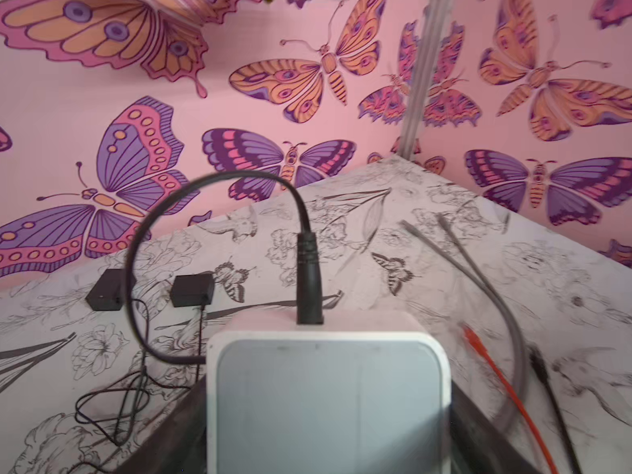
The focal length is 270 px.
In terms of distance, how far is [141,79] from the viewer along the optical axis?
38.2cm

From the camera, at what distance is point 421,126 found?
75.8 cm

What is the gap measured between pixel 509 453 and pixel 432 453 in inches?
0.80

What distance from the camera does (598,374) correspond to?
32.3cm

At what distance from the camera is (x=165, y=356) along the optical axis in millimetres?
315

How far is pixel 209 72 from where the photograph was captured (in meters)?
0.425

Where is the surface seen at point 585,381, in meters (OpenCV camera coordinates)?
(0.326, 0.162, 0.317)

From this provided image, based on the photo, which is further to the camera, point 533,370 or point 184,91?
point 184,91

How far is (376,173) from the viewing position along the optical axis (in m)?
0.699

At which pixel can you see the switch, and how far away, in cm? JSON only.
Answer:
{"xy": [326, 392], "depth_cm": 7.4}

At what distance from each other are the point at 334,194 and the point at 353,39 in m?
0.298

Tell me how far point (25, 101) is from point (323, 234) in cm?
42.2

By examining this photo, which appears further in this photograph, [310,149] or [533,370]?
[310,149]

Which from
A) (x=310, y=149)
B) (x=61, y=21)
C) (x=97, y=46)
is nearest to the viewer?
(x=61, y=21)

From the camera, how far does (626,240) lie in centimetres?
49.3

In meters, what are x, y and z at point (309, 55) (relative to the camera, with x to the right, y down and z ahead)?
(-0.012, -0.321, 0.505)

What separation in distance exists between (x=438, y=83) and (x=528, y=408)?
67.4cm

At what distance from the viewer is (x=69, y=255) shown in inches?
17.05
